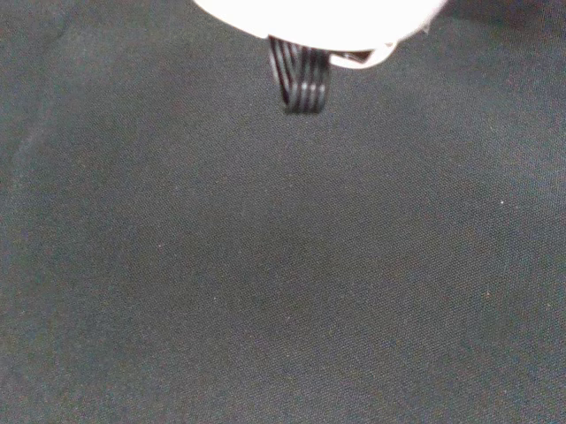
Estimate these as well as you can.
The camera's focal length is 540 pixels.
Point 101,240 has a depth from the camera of 21.1 cm.
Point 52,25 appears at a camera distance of 23.6 cm.
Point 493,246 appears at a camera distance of 19.9 cm.
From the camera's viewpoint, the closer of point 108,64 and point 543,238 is point 543,238.
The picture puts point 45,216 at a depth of 21.5 cm.
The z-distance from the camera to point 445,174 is 20.7 cm.
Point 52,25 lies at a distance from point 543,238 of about 21.8 cm.
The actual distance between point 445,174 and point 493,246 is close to 3.2 cm.
